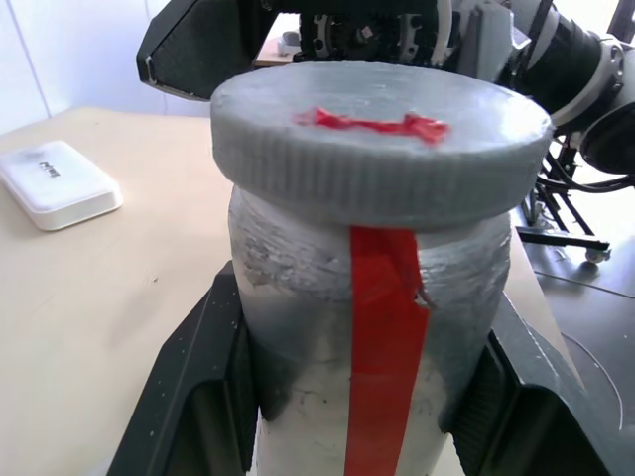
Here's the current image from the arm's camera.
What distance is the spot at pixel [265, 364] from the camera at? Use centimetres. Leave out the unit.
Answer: 6.6
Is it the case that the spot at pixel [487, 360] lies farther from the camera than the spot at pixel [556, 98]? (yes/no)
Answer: No
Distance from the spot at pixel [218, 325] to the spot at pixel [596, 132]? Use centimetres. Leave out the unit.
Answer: 29.7
